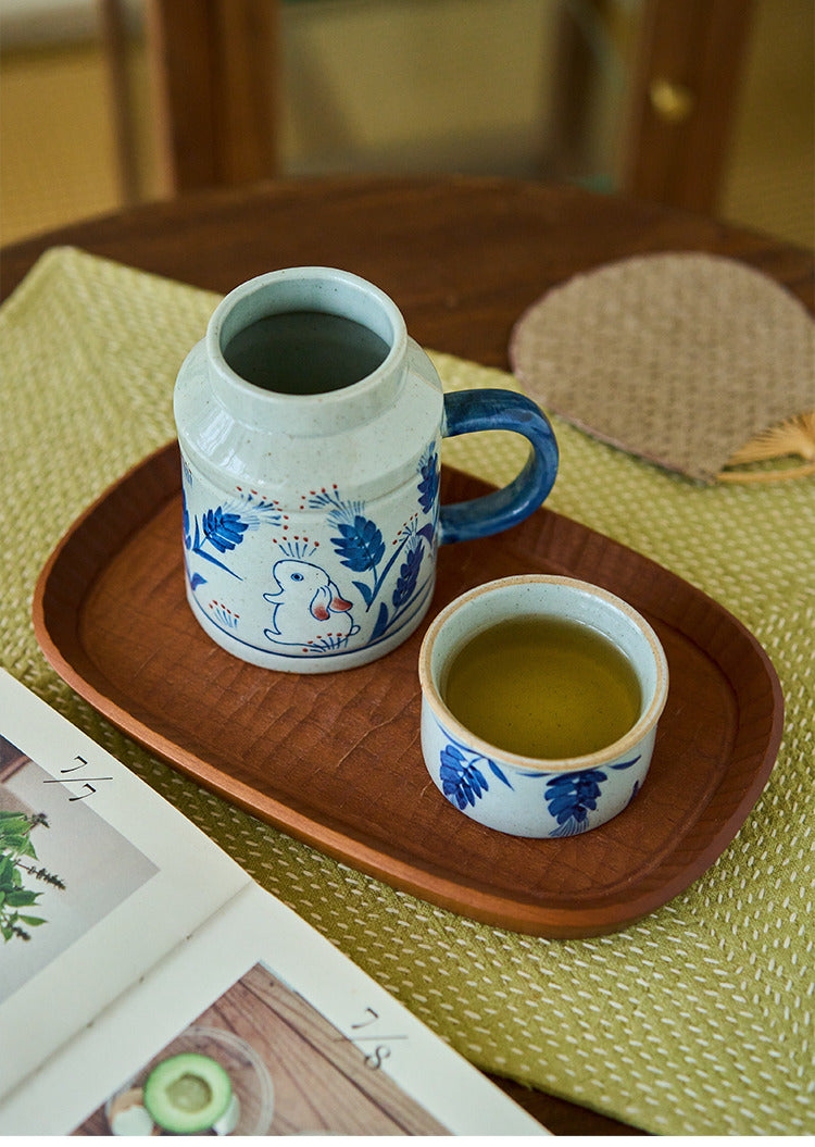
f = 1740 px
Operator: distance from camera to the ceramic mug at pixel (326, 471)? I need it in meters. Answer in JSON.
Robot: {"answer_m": 0.551}
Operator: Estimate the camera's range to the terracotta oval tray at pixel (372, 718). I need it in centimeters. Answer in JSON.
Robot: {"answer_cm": 61.4}
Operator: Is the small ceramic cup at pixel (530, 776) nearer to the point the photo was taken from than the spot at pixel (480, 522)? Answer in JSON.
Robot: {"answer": true}
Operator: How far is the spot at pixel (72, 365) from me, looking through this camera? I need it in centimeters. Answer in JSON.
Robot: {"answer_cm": 75.9}
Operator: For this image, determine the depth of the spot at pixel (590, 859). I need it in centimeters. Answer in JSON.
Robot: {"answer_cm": 57.2}
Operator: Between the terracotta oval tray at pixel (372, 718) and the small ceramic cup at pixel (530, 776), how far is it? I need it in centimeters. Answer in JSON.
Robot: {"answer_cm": 8.6}
